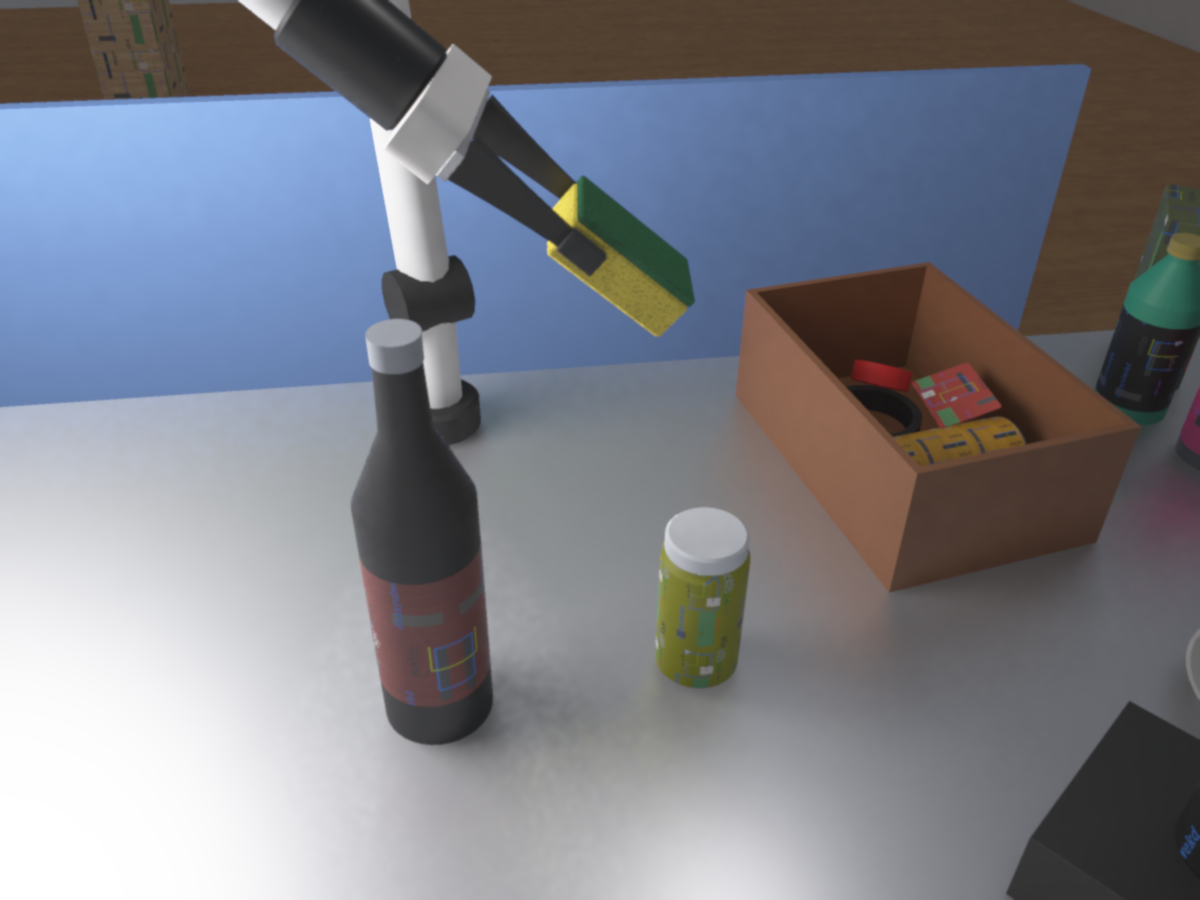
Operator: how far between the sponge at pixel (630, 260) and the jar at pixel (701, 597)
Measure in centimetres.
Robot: 22.9 cm
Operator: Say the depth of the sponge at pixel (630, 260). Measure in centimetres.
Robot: 61.6 cm
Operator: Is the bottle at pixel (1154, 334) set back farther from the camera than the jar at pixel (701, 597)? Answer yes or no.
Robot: yes
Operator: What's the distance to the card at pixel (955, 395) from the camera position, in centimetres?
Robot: 93.7 cm
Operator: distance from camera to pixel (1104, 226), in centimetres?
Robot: 289.2 cm
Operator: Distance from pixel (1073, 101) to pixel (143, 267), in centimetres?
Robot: 121.9 cm
